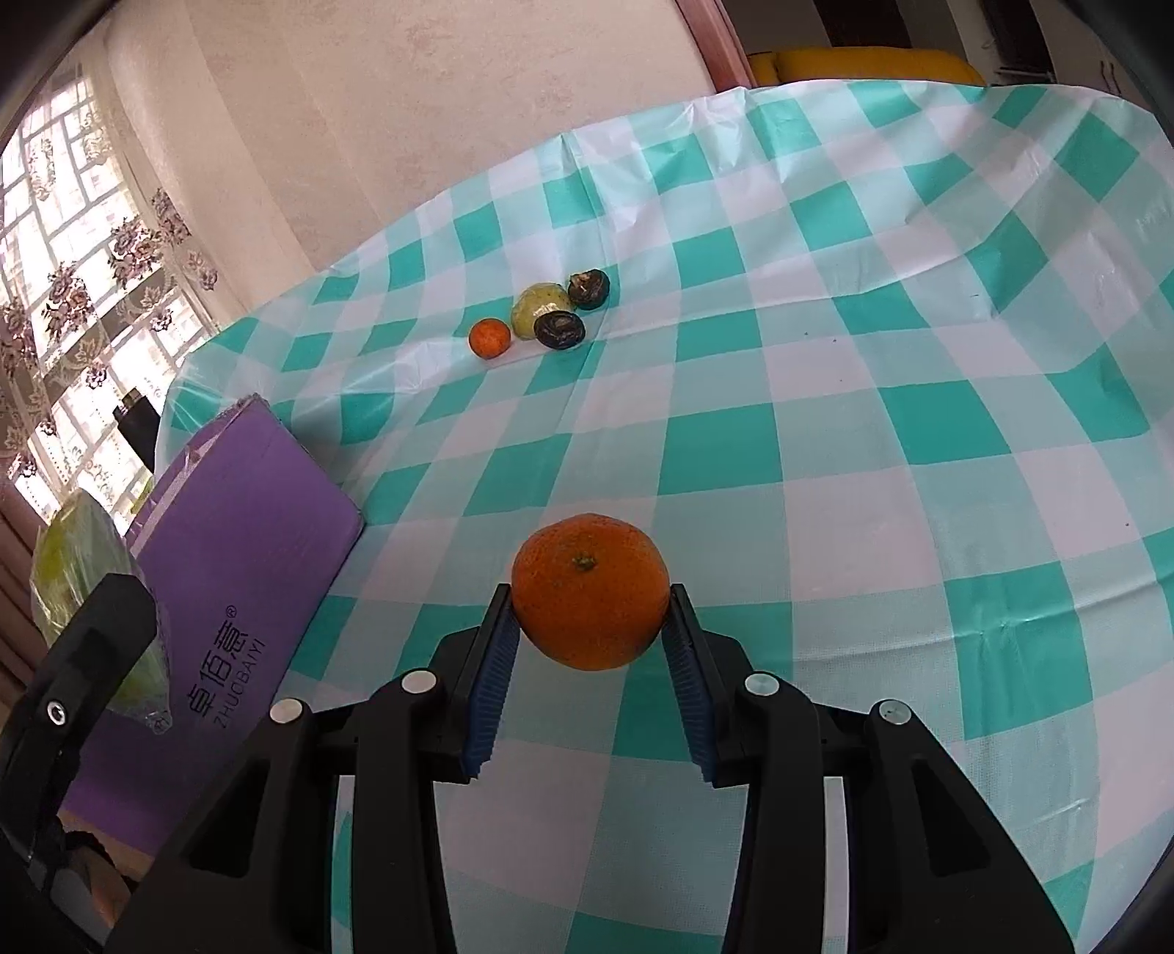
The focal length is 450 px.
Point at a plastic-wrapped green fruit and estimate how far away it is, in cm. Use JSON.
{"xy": [544, 296], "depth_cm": 38.4}
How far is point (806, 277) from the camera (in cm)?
28.8
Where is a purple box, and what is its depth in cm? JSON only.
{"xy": [242, 538], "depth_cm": 19.8}
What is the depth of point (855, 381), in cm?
20.3
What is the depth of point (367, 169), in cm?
74.8
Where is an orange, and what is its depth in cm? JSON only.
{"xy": [588, 581], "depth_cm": 10.4}
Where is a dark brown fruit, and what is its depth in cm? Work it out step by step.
Pixel: (560, 329)
Edge pixels: (534, 330), (585, 330)
Span in pixels = 585 - 534 = 51 px
Physical span ≈ 4.0 cm
Distance from the camera = focal length · physical span / span in pixels = 450 · 4.0 / 51 = 35.3 cm
